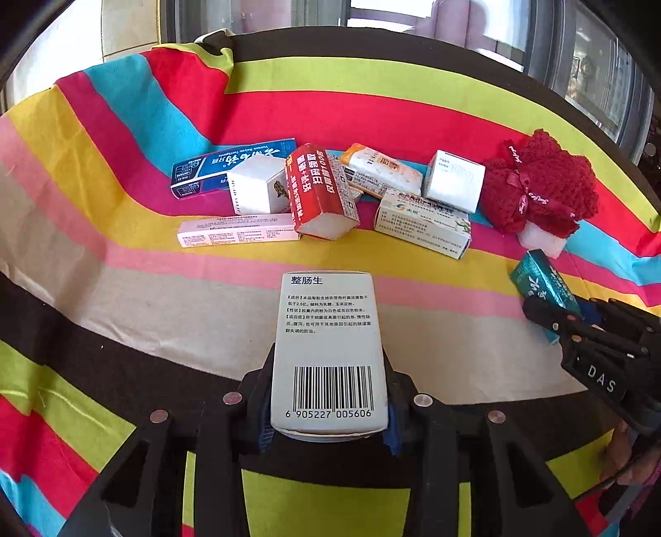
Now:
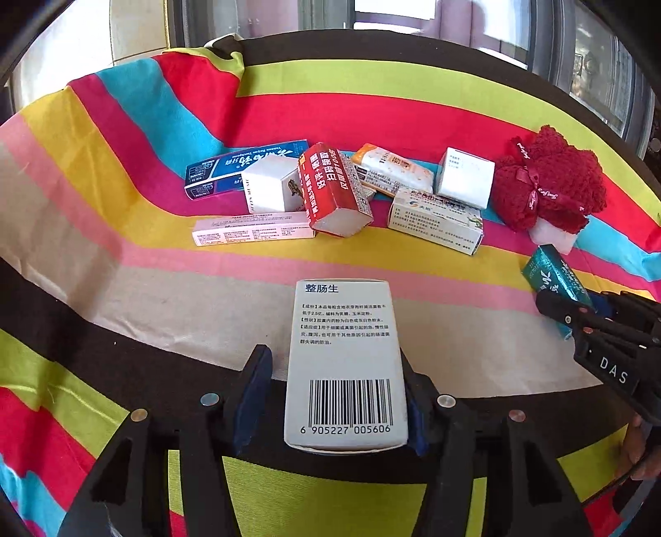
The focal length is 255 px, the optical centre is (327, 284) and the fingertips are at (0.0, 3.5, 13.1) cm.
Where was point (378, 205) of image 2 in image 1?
[365, 206]
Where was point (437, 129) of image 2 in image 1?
[428, 130]
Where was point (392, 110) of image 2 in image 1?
[384, 110]
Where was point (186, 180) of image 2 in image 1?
[172, 179]
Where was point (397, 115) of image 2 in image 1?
[388, 115]
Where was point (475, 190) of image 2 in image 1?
[464, 194]
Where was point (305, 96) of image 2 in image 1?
[295, 94]
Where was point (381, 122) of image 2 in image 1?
[372, 121]
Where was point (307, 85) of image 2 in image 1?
[297, 83]
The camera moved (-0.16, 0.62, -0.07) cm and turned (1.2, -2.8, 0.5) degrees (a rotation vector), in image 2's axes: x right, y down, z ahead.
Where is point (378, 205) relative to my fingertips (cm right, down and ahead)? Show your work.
In image 1: (365, 206)
Lens distortion: small
With the camera's turn undone = (365, 206) rotated by (-1.2, 2.8, -0.5) degrees = (377, 211)
Shift in y = 211 − 205 = 6 px, too small to triangulate
Depth ≈ 21.5 cm
Right of the camera ≈ 4.5 cm
Down from the camera ≈ -7.0 cm
Offset = (right, down, depth) − fingertips = (4.5, -7.0, 21.5) − (0.0, 3.5, 13.1) = (4.5, -10.5, 8.4) cm
If I closed now, would that point be between the fingertips? no
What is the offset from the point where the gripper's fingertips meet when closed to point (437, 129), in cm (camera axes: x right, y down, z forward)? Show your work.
In image 1: (428, 130)
Lens distortion: too large to triangulate
Depth ≈ 21.3 cm
Right of the camera ≈ 11.5 cm
Down from the camera ≈ -16.3 cm
Offset = (right, down, depth) − fingertips = (11.5, -16.3, 21.3) − (0.0, 3.5, 13.1) = (11.5, -19.8, 8.2) cm
If I closed now, would that point be between the fingertips? no
